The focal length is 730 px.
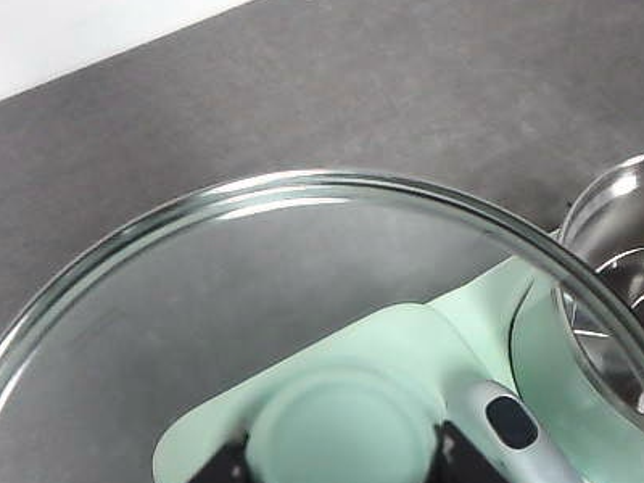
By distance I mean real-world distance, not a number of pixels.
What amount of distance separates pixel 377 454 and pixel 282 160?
427 mm

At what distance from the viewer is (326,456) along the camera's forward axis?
108 mm

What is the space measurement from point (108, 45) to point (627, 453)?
0.458 meters

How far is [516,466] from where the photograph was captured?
297mm

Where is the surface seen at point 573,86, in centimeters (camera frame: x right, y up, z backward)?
(19.2, 11.8, -55.9)

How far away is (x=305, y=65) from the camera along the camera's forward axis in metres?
0.568

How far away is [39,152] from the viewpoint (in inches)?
20.93

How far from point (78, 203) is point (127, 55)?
13.7cm

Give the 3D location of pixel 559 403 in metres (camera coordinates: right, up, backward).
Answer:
(0.111, -0.076, -0.335)

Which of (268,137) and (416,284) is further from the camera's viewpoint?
(268,137)

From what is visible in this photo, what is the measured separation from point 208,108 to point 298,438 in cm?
46.5

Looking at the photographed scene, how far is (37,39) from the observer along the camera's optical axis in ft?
1.744

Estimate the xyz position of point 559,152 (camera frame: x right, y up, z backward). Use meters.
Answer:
(0.172, 0.065, -0.528)

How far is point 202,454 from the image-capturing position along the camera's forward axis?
1.123 feet

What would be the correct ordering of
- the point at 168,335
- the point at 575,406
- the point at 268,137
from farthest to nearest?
the point at 268,137, the point at 168,335, the point at 575,406

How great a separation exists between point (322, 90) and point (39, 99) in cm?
21.0

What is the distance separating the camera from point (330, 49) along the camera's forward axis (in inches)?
22.71

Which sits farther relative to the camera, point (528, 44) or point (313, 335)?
point (528, 44)

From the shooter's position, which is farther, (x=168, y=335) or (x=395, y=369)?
(x=168, y=335)

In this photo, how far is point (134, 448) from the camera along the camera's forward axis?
0.423 meters

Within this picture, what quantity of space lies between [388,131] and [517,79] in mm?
112

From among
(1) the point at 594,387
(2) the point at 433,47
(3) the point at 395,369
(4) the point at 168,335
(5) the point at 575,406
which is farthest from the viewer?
(2) the point at 433,47

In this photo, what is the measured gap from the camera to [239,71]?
56.6cm
